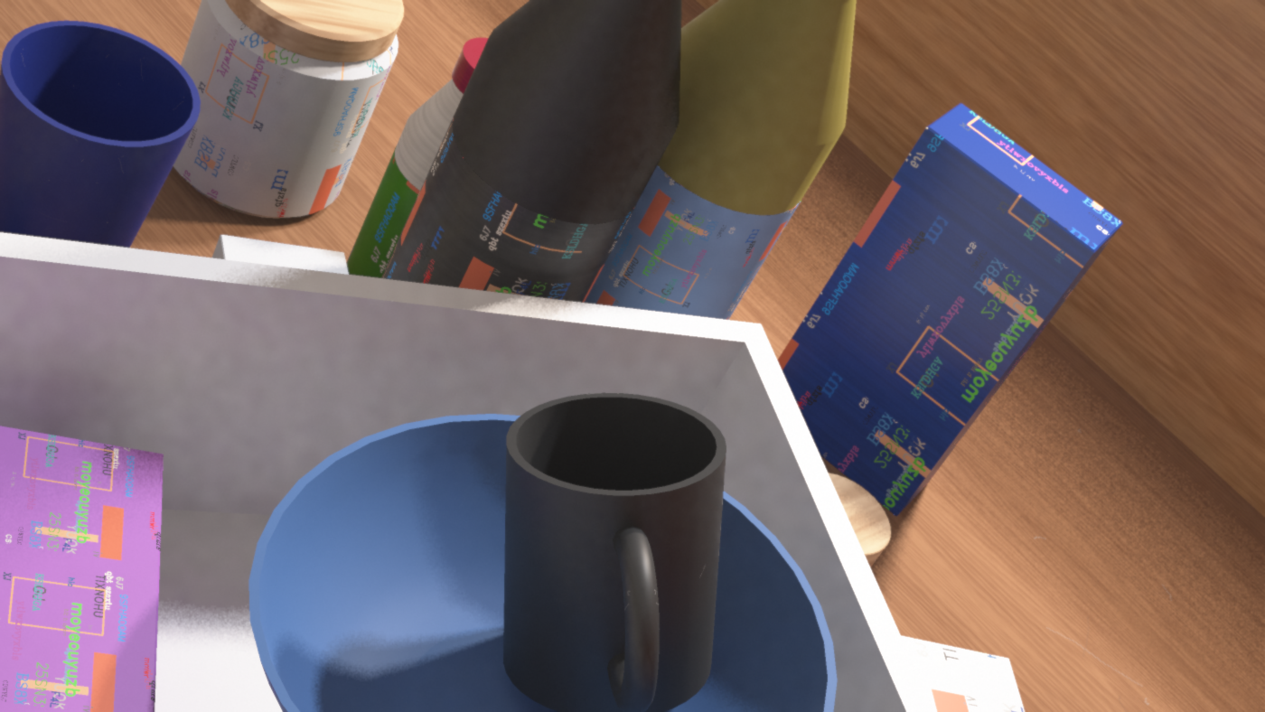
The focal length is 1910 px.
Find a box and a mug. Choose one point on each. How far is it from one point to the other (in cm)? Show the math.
Box: at (937, 304), depth: about 84.1 cm
Mug: at (610, 549), depth: about 56.5 cm
Gap in the image plane: about 16.2 cm
Depth gap = 84.1 - 56.5 = 27.6 cm
Total distance = sqrt(gap in the image plane^2 + depth gap^2) = sqrt(16.2^2 + 27.6^2) = 32.0 cm
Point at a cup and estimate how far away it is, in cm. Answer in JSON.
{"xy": [93, 100], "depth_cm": 77.7}
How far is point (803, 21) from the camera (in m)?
0.71
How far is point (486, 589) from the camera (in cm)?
64.8
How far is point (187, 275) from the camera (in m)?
0.64
